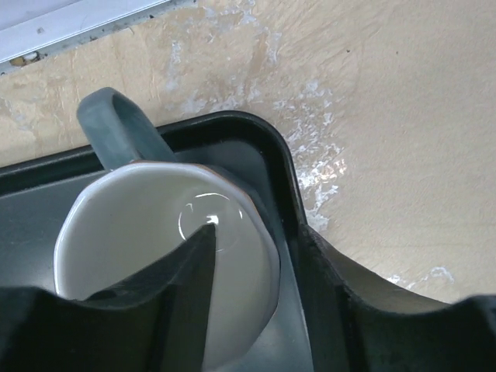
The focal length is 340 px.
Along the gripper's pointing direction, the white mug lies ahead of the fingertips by 9 millimeters.
